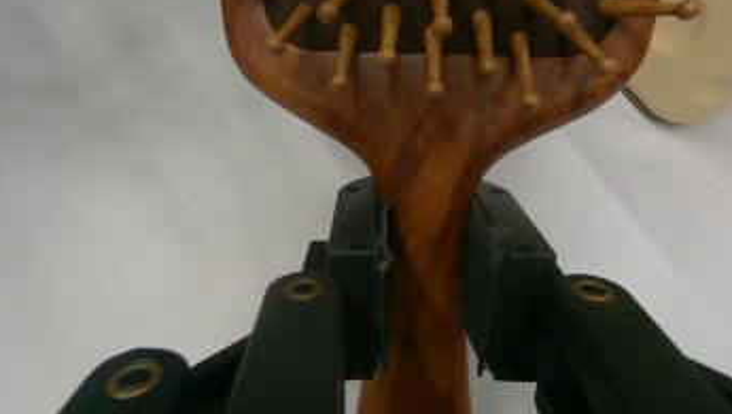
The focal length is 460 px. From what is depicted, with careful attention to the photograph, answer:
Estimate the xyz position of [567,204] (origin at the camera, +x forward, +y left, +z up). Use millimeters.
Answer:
(202, -89, 1)

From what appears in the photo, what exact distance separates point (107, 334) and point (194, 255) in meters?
0.038

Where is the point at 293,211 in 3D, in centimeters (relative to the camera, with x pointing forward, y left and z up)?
(18.5, 2.9, -0.2)

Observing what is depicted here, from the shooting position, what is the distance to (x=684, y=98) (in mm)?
201

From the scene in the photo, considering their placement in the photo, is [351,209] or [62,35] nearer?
[351,209]

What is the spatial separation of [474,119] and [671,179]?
180mm

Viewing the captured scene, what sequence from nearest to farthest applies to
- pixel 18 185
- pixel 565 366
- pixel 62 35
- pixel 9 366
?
pixel 565 366 < pixel 9 366 < pixel 18 185 < pixel 62 35

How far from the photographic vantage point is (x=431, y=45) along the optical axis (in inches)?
3.06

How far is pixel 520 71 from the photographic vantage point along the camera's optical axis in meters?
0.077

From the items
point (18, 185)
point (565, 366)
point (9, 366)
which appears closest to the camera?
point (565, 366)

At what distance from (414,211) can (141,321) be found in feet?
0.404

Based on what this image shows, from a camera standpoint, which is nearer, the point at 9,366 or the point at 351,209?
the point at 351,209

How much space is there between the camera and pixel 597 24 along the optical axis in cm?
7.9

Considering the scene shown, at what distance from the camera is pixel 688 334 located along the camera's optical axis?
0.612 ft

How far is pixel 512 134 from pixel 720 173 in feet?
0.646

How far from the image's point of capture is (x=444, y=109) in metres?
0.083

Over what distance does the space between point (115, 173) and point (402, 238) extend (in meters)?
0.142

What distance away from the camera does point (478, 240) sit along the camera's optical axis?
81 millimetres

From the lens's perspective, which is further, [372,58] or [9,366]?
[9,366]

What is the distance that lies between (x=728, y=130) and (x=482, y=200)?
0.217 metres

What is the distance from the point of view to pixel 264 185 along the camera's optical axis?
0.188 meters

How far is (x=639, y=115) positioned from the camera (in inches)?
8.83

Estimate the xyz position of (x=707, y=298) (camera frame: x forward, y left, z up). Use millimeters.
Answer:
(194, -146, -39)
